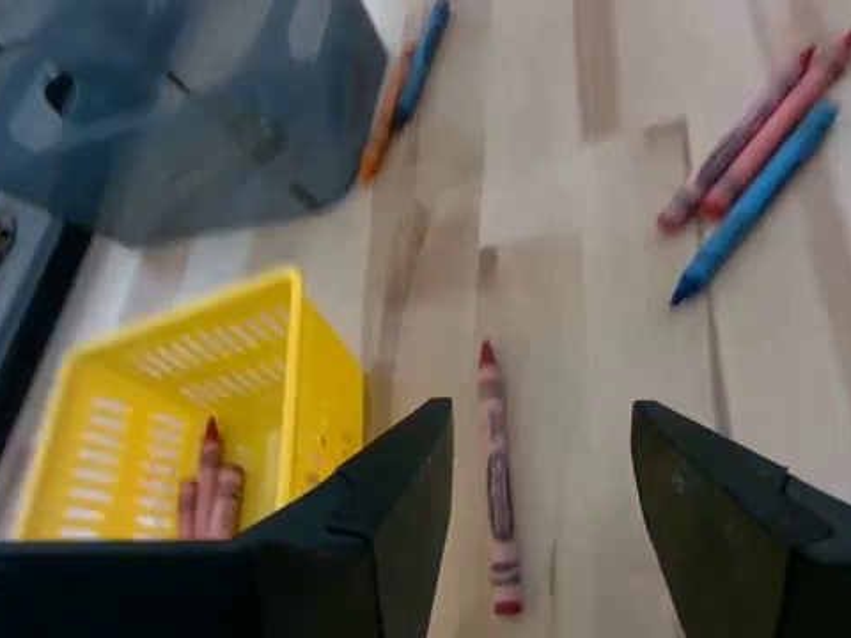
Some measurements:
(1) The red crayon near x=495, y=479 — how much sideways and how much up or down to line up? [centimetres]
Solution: left by 0.9; down by 5.8
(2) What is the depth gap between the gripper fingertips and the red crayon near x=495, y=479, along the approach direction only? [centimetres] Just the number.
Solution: 6.5
